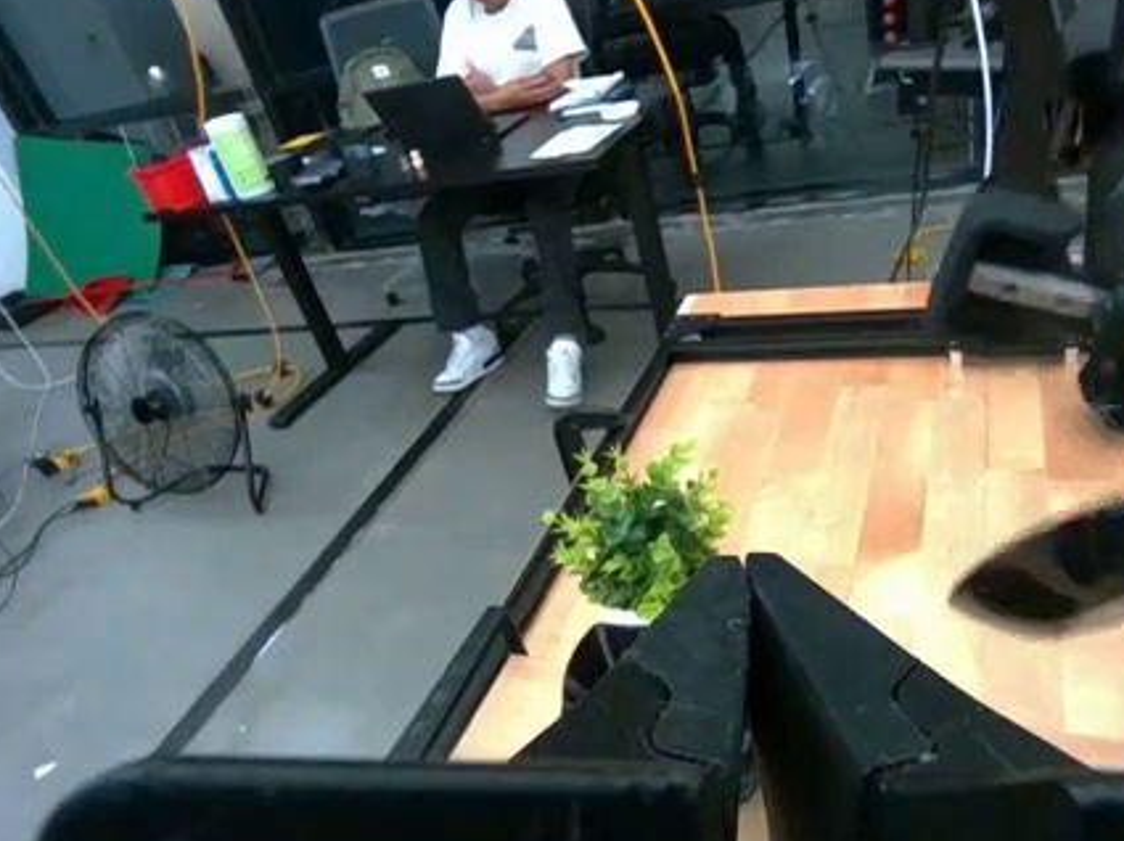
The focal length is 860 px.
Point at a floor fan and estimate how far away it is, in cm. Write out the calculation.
Location: (141, 387)
Edges: (173, 318), (173, 490)
Span in pixels = 490 - 318 = 172 px
Real span ≈ 47.7 cm
Distance = focal length × real span / span in pixels = 860 × 47.7 / 172 = 238.5 cm
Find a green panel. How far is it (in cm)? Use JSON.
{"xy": [88, 212], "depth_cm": 353.1}
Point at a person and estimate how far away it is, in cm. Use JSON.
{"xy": [503, 70], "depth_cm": 236.1}
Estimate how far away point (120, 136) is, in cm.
366.2
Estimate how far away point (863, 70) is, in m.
3.534
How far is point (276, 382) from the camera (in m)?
2.941
